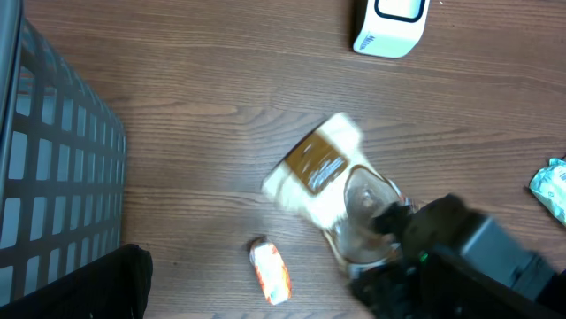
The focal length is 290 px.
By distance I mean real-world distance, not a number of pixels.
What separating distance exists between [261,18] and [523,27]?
467mm

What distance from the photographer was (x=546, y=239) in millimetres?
470

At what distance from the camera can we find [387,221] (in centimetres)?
33.0

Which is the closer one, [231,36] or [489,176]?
[231,36]

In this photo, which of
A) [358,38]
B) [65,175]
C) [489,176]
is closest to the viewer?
[65,175]

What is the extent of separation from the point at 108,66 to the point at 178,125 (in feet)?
0.412

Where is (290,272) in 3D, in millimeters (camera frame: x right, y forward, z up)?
(9, 402, -157)

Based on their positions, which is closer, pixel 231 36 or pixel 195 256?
pixel 195 256

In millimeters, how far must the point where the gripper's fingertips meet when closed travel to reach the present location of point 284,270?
280

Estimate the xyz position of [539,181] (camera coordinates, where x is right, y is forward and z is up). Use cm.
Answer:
(42.0, 46.9, -3.4)

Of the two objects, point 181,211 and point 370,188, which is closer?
point 181,211

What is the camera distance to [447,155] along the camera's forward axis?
45.8cm

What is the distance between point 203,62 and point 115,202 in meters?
0.223

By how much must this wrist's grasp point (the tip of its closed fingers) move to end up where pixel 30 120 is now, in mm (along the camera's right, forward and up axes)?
(-142, 65, 56)

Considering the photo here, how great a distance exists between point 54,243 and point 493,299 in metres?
0.239

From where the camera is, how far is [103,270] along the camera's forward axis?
75mm

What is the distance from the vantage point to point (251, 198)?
1.324 feet

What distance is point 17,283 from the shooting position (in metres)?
0.153

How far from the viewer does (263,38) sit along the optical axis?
431 mm

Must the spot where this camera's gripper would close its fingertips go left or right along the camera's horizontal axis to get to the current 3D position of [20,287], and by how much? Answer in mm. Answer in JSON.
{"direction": "left", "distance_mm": 143}

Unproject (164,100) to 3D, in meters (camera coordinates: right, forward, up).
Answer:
(-0.167, 0.400, 0.083)

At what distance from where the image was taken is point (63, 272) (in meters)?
0.202

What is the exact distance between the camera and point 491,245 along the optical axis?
19.9cm

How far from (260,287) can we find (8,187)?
1.037 feet

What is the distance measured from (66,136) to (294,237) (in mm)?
295

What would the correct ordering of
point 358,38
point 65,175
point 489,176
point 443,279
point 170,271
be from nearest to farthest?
point 443,279 → point 65,175 → point 170,271 → point 358,38 → point 489,176

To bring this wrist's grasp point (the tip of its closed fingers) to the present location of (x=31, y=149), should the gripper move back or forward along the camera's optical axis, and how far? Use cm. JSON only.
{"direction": "forward", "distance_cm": 6.6}
